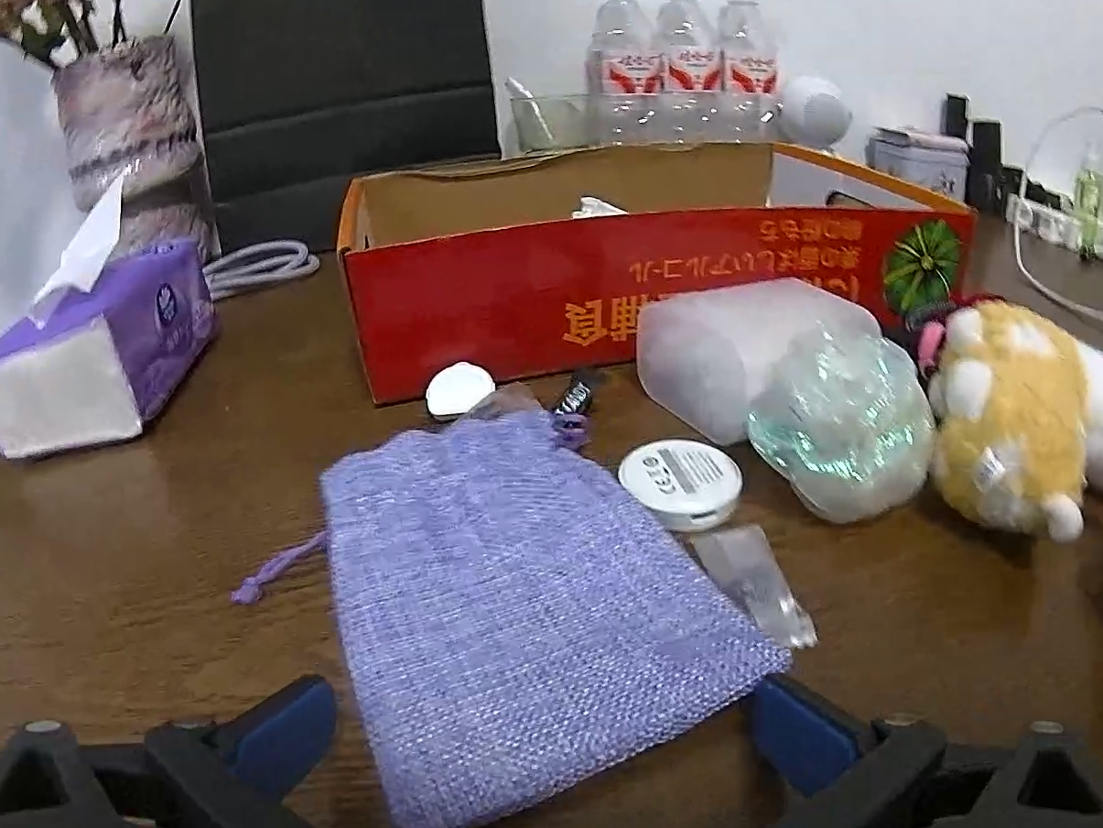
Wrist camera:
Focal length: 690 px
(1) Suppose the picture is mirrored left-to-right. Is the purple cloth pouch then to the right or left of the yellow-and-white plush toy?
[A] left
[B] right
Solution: [B] right
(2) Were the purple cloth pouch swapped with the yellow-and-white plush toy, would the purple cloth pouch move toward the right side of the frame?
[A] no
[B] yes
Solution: [B] yes
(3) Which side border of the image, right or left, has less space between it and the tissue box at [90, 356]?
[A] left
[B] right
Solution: [A] left
